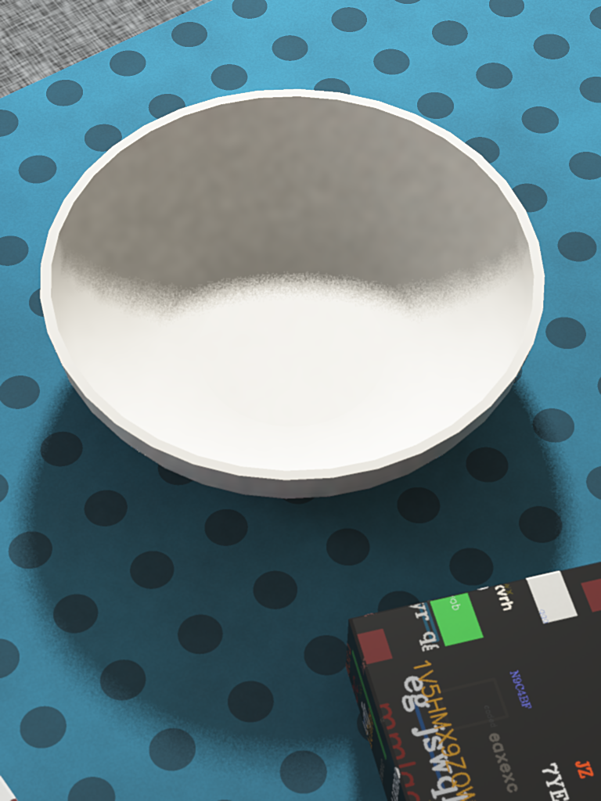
How far apart are the bowl at [292, 292] and point [86, 138] in real space, point to point?
a: 0.096 m b: 0.027 m c: 0.051 m d: 0.014 m

a

How far apart are point [469, 357] and point [525, 666] in real space, point to point?
a: 0.112 m b: 0.074 m c: 0.049 m

a

How far apart are point [412, 125] and point [464, 681] in real space, point to point?
a: 0.398 m b: 0.184 m

b

